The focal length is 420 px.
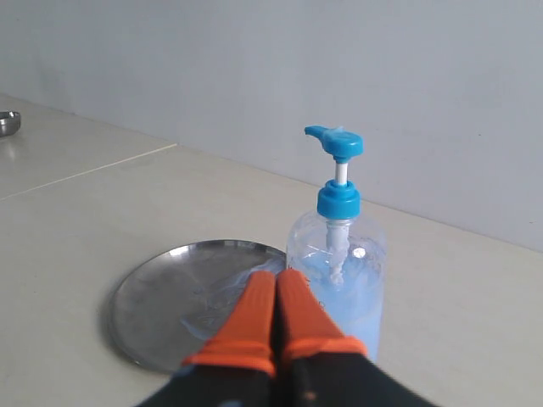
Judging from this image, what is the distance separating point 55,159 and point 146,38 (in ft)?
1.208

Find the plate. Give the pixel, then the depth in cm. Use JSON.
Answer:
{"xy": [158, 292], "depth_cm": 56.6}

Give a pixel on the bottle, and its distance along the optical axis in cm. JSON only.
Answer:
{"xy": [339, 288], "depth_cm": 34.1}

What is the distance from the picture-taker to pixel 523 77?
0.580 m

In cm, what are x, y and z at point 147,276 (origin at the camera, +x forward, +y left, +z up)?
(59.0, 17.3, -12.7)

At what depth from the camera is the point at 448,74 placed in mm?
640

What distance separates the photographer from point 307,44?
763 millimetres

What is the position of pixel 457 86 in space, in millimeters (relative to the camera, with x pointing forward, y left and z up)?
(638, -284, 153)

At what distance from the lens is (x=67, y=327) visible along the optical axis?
51.1 cm

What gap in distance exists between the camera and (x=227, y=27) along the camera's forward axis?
0.857 meters

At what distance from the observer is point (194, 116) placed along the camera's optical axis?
1027 millimetres

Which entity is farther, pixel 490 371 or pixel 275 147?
pixel 275 147

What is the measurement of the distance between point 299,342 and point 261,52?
806mm

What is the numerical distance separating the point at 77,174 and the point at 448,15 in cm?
80.0

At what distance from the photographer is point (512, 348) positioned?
18.53 inches

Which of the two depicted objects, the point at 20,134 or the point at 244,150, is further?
the point at 20,134

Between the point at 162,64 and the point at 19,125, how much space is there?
22.54 inches

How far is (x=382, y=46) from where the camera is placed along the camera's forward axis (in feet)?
2.245

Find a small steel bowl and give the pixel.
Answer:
(9,123)
